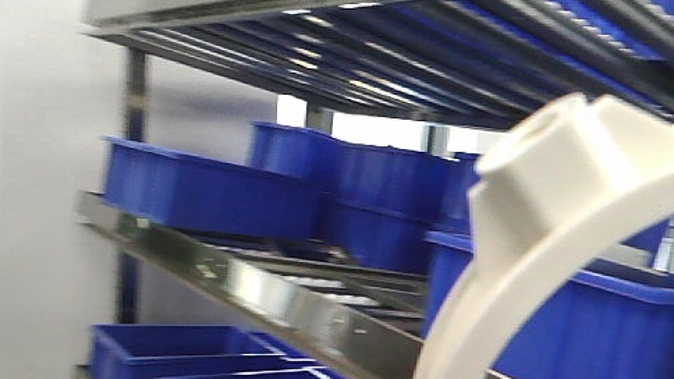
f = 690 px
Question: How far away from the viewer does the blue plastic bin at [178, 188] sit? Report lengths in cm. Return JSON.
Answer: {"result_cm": 190}

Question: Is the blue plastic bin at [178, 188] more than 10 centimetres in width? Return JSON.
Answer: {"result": true}

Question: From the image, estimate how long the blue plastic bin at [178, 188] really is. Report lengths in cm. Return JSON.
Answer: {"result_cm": 63}

